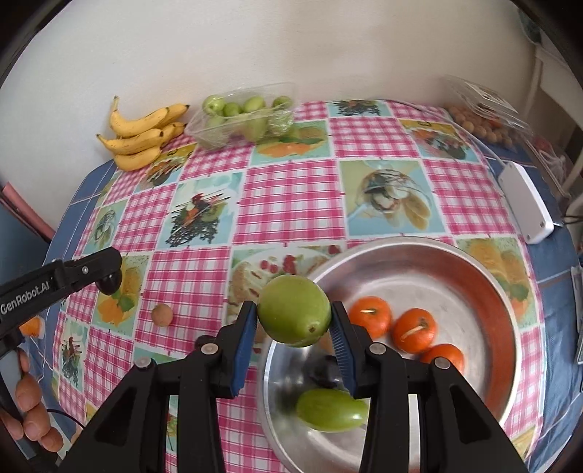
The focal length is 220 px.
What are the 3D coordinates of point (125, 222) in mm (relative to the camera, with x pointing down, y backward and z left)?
(-48, -309, 286)

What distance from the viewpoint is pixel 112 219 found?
0.33 meters

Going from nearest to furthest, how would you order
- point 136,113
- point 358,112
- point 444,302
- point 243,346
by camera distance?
point 243,346 < point 444,302 < point 358,112 < point 136,113

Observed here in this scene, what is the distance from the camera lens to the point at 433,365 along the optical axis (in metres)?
0.06

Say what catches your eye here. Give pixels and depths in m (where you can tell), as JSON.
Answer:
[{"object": "white box", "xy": [525, 200]}, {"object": "plum", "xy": [110, 283], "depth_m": 0.127}, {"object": "small brown fruit", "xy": [162, 315], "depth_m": 0.198}, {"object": "metal bowl", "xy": [474, 262], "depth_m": 0.150}, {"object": "large green fruit", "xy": [294, 316], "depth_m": 0.100}, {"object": "dark fruit", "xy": [324, 371], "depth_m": 0.153}]

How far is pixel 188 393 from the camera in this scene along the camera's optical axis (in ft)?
0.17

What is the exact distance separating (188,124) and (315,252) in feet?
1.00

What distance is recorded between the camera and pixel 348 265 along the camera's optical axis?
179 mm

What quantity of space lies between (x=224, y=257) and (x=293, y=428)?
18.3 cm

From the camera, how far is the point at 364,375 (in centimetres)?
6.7

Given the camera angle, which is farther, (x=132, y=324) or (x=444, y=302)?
(x=132, y=324)

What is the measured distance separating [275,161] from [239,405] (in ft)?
0.96

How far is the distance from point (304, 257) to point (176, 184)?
248 millimetres

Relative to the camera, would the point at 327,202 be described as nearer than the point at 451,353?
No

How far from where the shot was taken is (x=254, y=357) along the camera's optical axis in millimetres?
183

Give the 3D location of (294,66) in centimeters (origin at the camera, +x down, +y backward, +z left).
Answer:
(-34.2, -31.1, -0.8)

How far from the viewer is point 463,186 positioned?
223 millimetres

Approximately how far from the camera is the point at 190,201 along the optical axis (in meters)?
0.29
